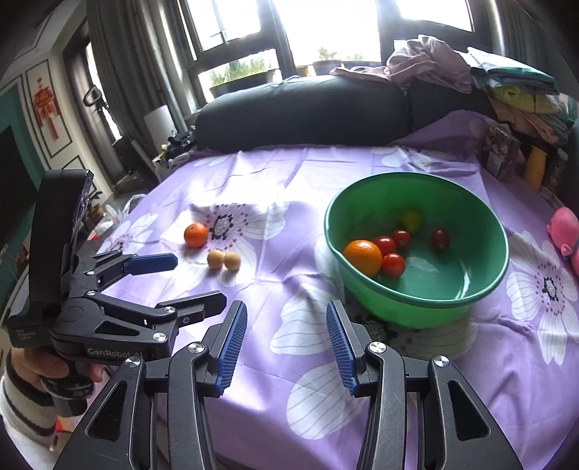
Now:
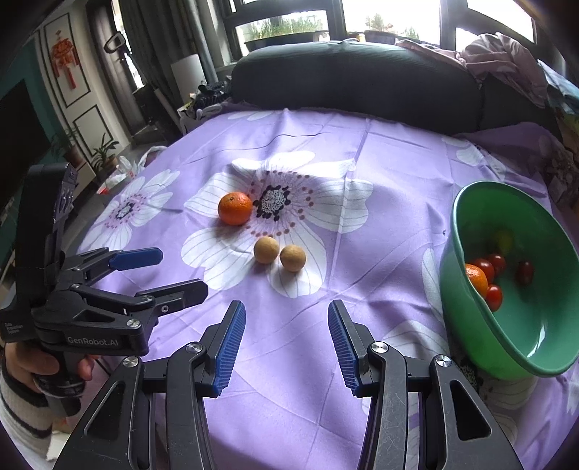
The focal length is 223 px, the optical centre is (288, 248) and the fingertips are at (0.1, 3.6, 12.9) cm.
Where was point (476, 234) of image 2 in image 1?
[385, 220]
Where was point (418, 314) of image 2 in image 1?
[309, 279]
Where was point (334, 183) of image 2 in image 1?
[261, 206]
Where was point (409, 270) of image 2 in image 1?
[306, 253]
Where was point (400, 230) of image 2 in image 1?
[303, 228]
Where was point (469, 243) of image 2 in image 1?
[378, 228]
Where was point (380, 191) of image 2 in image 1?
[295, 205]
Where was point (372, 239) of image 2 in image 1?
[286, 239]
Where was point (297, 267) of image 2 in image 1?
[235, 267]
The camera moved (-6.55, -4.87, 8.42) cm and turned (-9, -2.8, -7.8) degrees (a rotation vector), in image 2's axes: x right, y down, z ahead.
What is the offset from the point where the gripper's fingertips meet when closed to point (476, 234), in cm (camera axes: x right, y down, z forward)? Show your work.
Same point in image 1: (385, 220)
Lens distortion: too large to triangulate
Depth ≈ 19.2 cm
Right of the camera ≈ 21.9 cm
Down from the camera ≈ -1.6 cm
Offset = (right, down, depth) − fingertips = (21.9, -1.6, 19.2) − (0.1, 3.6, 12.9) = (21.8, -5.2, 6.3) cm
Would closing now pinch that exact spot? no
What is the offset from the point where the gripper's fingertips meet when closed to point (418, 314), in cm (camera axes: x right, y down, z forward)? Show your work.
Same point in image 1: (309, 279)
Lens distortion: too large to triangulate
Depth ≈ 13.9 cm
Right of the camera ≈ 9.5 cm
Down from the camera ≈ 4.8 cm
Offset = (right, down, depth) − fingertips = (9.5, 4.8, 13.9) − (0.1, 3.6, 12.9) = (9.4, 1.2, 1.0) cm
Would closing now pinch that exact spot? no
